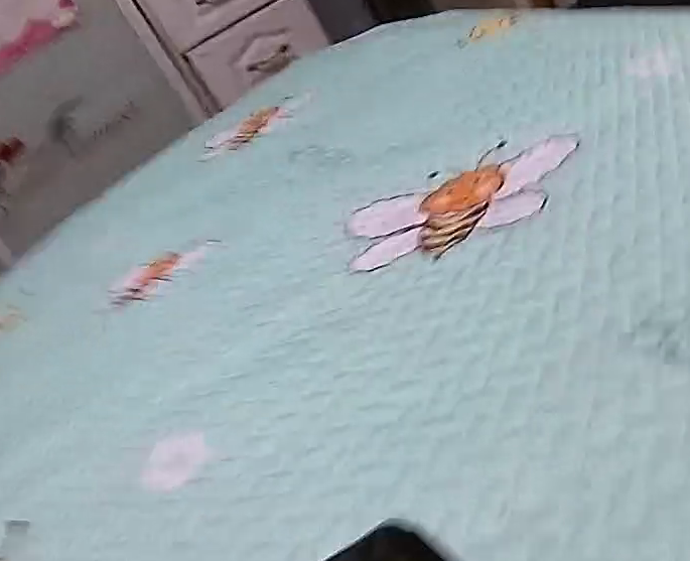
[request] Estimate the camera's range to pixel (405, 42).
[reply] 99.6 centimetres
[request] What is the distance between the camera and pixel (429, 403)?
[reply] 35.0 centimetres
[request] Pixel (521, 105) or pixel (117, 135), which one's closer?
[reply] Pixel (521, 105)
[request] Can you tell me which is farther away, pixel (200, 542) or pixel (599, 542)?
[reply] Pixel (200, 542)
